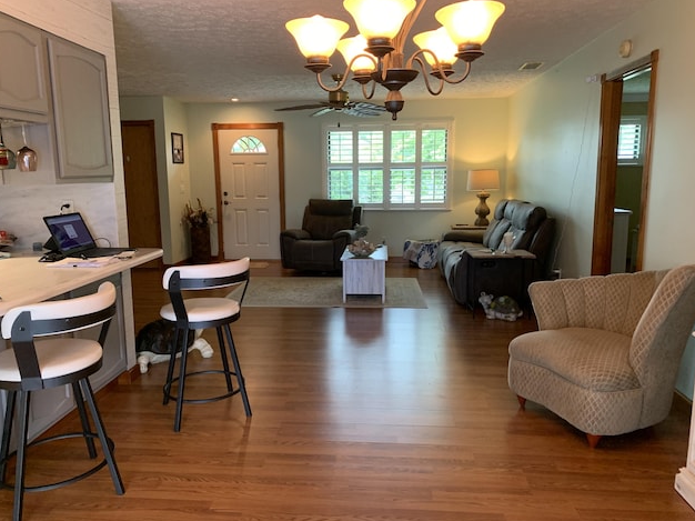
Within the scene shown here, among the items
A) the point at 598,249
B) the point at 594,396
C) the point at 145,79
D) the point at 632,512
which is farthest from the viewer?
the point at 145,79

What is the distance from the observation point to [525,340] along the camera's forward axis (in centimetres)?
280

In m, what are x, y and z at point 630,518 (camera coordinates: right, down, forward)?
(1.07, 0.97, 1.98)

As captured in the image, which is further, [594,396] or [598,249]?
[598,249]

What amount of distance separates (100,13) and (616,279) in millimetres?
3339

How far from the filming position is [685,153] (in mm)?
2906

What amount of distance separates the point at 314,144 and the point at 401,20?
5.84 metres

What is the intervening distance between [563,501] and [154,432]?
1.93 meters

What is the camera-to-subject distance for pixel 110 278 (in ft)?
9.97

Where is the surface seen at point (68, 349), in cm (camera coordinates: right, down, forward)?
(-108, 34, 204)

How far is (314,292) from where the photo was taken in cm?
566

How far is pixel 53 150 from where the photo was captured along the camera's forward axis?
2.70 meters

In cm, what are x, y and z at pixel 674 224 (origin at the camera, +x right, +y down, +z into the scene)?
(187, -20, 300)

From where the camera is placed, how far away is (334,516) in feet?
6.62

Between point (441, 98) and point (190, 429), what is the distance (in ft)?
19.8

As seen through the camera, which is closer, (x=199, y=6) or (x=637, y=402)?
(x=637, y=402)

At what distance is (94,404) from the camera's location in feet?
6.85

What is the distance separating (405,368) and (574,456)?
4.19 ft

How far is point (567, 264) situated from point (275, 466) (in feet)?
12.0

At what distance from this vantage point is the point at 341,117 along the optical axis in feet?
24.5

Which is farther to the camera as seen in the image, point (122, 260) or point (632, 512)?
point (122, 260)

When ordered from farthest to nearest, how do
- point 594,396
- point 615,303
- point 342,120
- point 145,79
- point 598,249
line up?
point 342,120 > point 145,79 > point 598,249 > point 615,303 > point 594,396

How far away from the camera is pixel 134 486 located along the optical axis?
7.26ft
